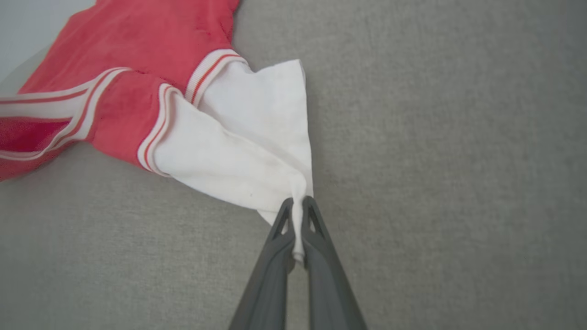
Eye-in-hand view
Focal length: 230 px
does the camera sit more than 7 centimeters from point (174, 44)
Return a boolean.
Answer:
True
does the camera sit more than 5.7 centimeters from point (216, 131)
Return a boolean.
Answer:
True
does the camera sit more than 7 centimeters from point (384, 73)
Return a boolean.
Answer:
True
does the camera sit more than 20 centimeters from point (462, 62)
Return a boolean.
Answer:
False
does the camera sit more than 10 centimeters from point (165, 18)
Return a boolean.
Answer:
True
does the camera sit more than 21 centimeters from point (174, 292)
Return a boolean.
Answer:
False
